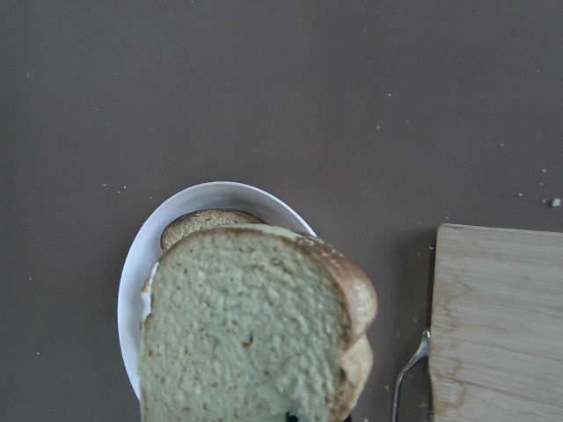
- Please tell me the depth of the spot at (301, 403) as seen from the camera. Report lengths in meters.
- 0.147 m.
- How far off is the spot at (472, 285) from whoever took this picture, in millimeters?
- 225 mm.
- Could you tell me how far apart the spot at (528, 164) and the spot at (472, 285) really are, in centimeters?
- 7.6 cm.
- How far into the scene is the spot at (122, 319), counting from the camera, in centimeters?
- 33.9 cm.
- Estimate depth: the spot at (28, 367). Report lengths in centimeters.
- 44.0 cm.
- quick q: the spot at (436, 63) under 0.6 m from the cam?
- Yes.
